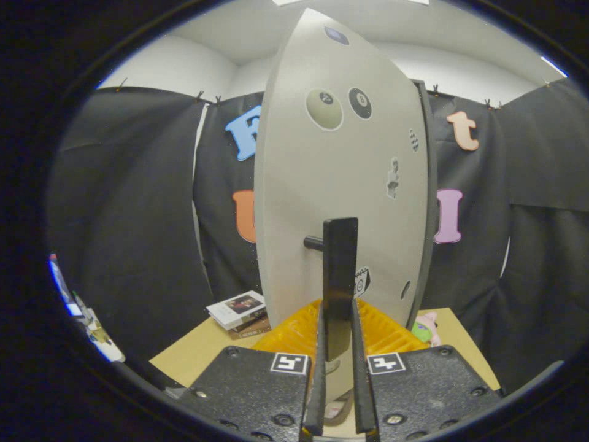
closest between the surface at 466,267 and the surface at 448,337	surface at 448,337
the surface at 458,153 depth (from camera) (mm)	194
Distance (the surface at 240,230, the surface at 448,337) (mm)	325
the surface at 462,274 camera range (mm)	217
